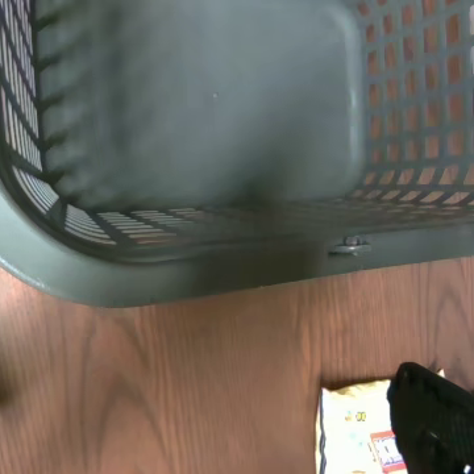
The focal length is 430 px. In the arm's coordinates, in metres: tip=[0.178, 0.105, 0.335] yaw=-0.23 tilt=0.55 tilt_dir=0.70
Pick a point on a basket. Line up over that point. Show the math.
Basket: at (149, 263)
Spot straight below the gripper: (106, 316)
Error right in the image ≈ 0.017 m
Error up in the image ≈ 0.021 m
Image right, in the arm's axes = (cos(yaw), sin(yaw)) = (cos(-0.23), sin(-0.23)) = (0.974, -0.228)
Image up, in the arm's axes = (-sin(yaw), cos(yaw)) = (0.228, 0.974)
Move = error right · image right + error up · image up = 0.017 · (0.974, -0.228) + 0.021 · (0.228, 0.974) = (0.021, 0.017) m
Target = tip + move = (0.178, 0.105) + (0.021, 0.017) = (0.199, 0.122) m
Distance to move = √(0.021² + 0.017²) = 0.027 m
Lined up to begin with (within 0.02 m)? 0.027 ≥ 0.02, so no
